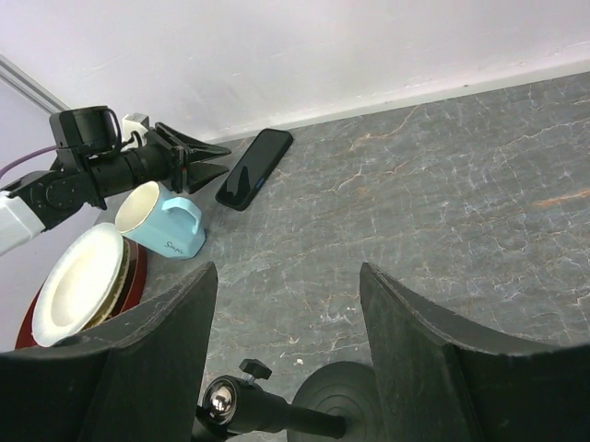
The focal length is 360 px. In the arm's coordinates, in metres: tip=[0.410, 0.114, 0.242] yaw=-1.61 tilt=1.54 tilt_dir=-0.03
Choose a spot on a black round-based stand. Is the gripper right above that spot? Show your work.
Black round-based stand: pixel (341, 390)
Going straight down, the gripper lands at: (420, 390)
Gap right in the picture ≈ -0.065 m
Gap up in the picture ≈ 0.004 m
Picture right, in the arm's axes = (cos(yaw), sin(yaw)) = (cos(-1.61), sin(-1.61)) = (-0.039, -0.999)
Picture up, in the arm's axes = (-sin(yaw), cos(yaw)) = (0.999, -0.039)
Move = gap right × picture right + gap up × picture up = -0.065 × (-0.039, -0.999) + 0.004 × (0.999, -0.039) = (0.007, 0.065) m
Goal = tip + move = (0.410, 0.114) + (0.007, 0.065) = (0.417, 0.179) m
Length of the move = √(0.007² + 0.065²) = 0.065 m
Lined up (within 0.02 m)? 0.065 ≥ 0.02, so no
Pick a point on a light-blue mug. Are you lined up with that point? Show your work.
Light-blue mug: pixel (160, 220)
Going straight down, the gripper lands at: (420, 390)
Gap right in the picture ≈ -0.268 m
Gap up in the picture ≈ 0.226 m
Picture right, in the arm's axes = (cos(yaw), sin(yaw)) = (cos(-1.61), sin(-1.61)) = (-0.039, -0.999)
Picture up, in the arm's axes = (-sin(yaw), cos(yaw)) = (0.999, -0.039)
Move = gap right × picture right + gap up × picture up = -0.268 × (-0.039, -0.999) + 0.226 × (0.999, -0.039) = (0.236, 0.259) m
Goal = tip + move = (0.410, 0.114) + (0.236, 0.259) = (0.646, 0.373) m
Length of the move = √(0.236² + 0.259²) = 0.350 m
Lined up (within 0.02 m)? 0.350 ≥ 0.02, so no
